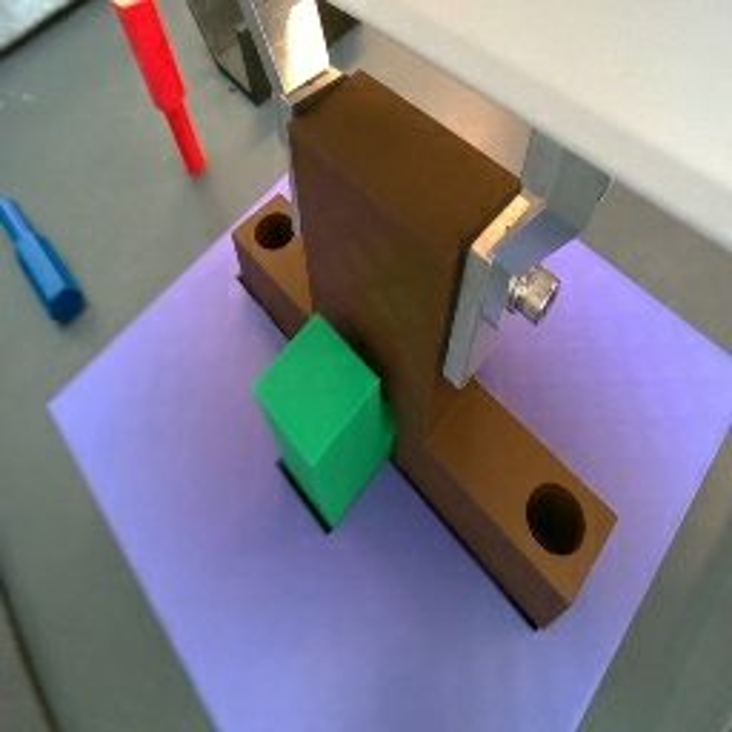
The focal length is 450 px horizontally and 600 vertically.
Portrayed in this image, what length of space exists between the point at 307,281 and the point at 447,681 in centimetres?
13.6

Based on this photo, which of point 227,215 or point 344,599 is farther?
point 227,215

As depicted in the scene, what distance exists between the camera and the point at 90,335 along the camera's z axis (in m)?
0.295

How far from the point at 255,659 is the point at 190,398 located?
0.092m

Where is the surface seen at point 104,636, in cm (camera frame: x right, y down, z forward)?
(-12.8, 10.1, 22.4)

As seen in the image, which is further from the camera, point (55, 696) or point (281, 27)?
point (55, 696)

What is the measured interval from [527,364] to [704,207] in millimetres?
149

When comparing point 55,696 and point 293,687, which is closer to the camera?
point 293,687

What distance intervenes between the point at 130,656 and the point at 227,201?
0.753 ft

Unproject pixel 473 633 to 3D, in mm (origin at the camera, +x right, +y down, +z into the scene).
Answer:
(43, 73, 164)

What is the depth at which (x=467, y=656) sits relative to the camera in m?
0.162

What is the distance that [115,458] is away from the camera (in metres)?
0.200

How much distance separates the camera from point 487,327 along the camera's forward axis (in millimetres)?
130

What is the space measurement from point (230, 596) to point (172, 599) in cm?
2.3

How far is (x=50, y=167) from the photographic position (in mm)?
360

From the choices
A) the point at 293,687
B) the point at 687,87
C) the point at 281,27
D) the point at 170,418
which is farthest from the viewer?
the point at 170,418

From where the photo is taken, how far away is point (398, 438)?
0.186 meters

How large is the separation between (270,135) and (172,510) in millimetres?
248

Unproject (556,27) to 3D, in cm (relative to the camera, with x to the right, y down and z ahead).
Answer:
(2.8, -3.6, 6.1)

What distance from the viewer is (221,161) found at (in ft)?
1.141

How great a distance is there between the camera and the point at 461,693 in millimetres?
157

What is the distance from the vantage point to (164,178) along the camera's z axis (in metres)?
0.345

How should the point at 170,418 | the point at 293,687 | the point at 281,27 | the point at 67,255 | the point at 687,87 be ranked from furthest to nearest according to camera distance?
the point at 67,255 → the point at 170,418 → the point at 293,687 → the point at 281,27 → the point at 687,87
